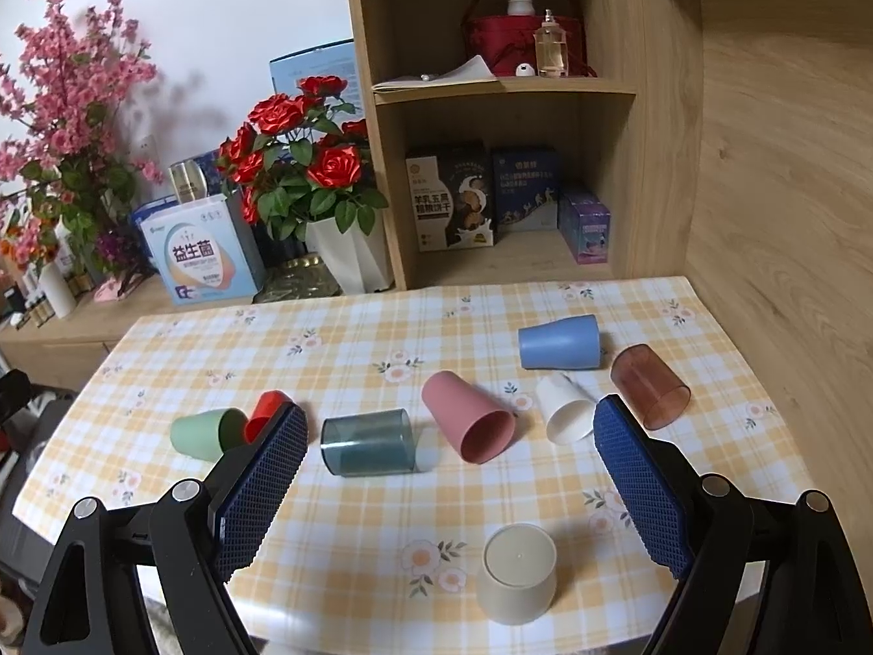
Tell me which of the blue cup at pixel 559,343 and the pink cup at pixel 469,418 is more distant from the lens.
The blue cup
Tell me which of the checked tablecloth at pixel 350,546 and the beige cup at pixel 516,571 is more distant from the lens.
The checked tablecloth
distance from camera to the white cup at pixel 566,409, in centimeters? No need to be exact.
43cm
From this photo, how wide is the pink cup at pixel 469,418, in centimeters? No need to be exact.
7cm
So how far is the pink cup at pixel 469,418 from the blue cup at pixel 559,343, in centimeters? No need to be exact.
17cm
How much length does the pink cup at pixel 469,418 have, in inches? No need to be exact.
5in
